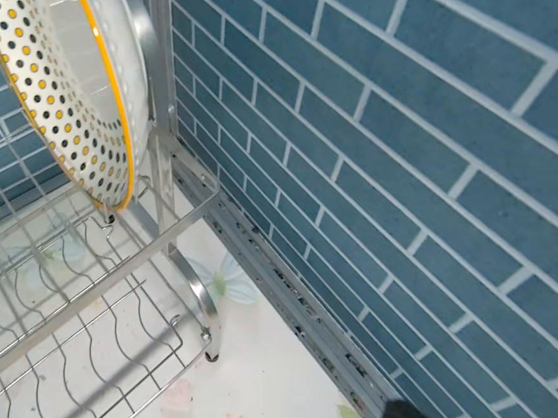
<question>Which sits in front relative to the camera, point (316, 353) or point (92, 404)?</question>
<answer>point (92, 404)</answer>
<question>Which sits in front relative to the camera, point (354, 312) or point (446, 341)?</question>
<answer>point (446, 341)</answer>
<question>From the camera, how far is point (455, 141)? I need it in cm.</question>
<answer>34.8</answer>
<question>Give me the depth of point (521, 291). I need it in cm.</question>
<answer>37.5</answer>
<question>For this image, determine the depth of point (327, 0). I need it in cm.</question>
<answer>36.2</answer>
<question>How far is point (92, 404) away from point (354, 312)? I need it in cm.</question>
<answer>32.7</answer>
